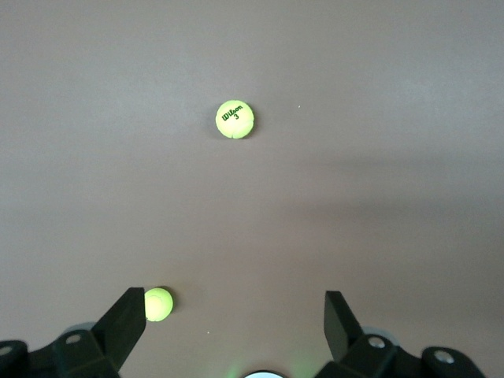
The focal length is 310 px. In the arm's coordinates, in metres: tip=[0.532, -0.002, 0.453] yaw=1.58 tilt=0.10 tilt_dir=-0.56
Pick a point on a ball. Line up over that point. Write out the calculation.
Ball: at (235, 116)
Going straight down, the gripper lands at: (261, 184)
Gap right in the image ≈ -0.041 m
Gap up in the image ≈ 0.130 m
Image right, in the arm's axes = (cos(yaw), sin(yaw)) = (cos(1.58), sin(1.58)) = (-0.009, 1.000)
Image up, in the arm's axes = (-sin(yaw), cos(yaw)) = (-1.000, -0.009)
Move = gap right · image right + gap up · image up = -0.041 · (-0.009, 1.000) + 0.130 · (-1.000, -0.009) = (-0.130, -0.042) m
Goal = tip + move = (0.532, -0.002) + (-0.130, -0.042) = (0.402, -0.044) m
Distance to move = √((-0.130)² + (-0.042)²) = 0.137 m
Lined up already (within 0.02 m)? 0.137 ≥ 0.02, so no
